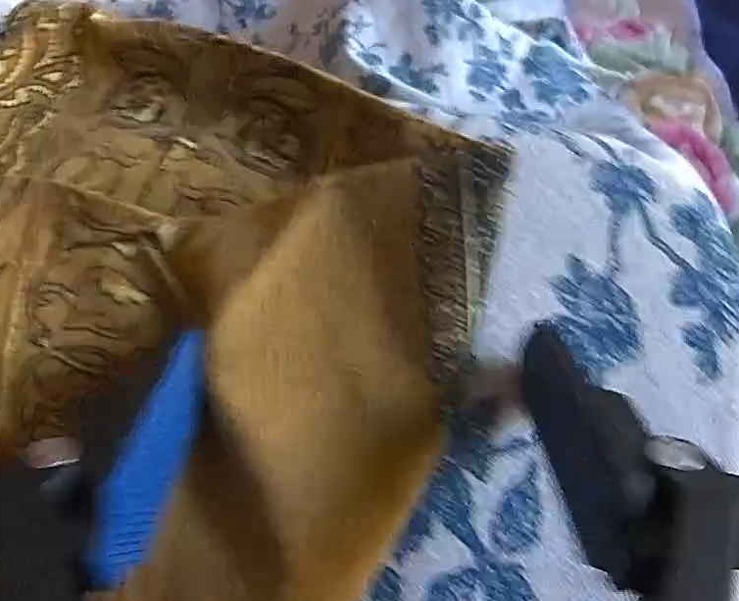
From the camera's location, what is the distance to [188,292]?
0.127 meters

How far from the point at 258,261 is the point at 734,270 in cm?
11.8

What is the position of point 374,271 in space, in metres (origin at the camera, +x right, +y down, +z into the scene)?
(0.001, -0.006, 0.126)

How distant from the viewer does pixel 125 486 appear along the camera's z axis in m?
0.074

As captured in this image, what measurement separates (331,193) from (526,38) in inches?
13.80

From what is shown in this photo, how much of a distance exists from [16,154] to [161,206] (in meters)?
0.053

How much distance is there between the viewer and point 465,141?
13.2 cm

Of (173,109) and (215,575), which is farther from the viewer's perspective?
(173,109)

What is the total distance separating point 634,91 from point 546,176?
1.454 feet

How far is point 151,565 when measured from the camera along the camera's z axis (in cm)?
10.1

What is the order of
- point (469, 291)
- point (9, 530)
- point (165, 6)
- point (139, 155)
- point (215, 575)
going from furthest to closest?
1. point (165, 6)
2. point (139, 155)
3. point (469, 291)
4. point (215, 575)
5. point (9, 530)

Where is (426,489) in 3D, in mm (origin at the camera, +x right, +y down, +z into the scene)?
(12, 39, 120)

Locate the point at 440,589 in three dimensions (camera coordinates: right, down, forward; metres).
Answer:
(0.014, 0.059, 0.111)

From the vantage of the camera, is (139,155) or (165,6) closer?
(139,155)

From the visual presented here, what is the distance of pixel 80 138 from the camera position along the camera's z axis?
147mm

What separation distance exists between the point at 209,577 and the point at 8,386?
0.211 feet

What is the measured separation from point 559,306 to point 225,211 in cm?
8.1

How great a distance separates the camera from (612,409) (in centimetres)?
8.7

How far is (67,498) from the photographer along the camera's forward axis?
0.069 m

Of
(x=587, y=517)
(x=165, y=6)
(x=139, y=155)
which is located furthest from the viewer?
(x=165, y=6)

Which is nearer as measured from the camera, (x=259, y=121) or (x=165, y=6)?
(x=259, y=121)

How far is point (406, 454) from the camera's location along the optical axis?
0.118 metres

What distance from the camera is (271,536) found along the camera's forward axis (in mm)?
107
